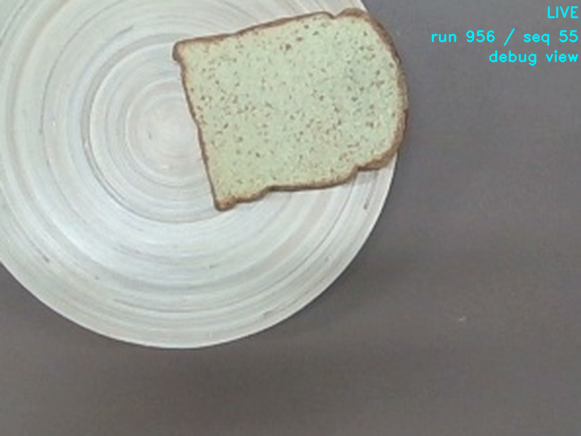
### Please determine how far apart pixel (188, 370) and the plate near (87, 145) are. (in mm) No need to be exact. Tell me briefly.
Roughly 184mm in a straight line.

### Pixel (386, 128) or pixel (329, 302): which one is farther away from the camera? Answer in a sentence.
My answer is pixel (329, 302).

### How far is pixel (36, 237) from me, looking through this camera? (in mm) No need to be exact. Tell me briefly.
About 534mm.

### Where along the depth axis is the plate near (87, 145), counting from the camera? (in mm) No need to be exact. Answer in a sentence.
That's 531mm.

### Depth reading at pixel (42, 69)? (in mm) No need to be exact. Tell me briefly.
518mm.

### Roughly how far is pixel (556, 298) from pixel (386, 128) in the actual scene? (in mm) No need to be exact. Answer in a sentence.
I'd say 194mm.

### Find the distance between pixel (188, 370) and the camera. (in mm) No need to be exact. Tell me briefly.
572mm, roughly.

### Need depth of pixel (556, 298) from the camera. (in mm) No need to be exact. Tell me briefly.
Around 561mm.

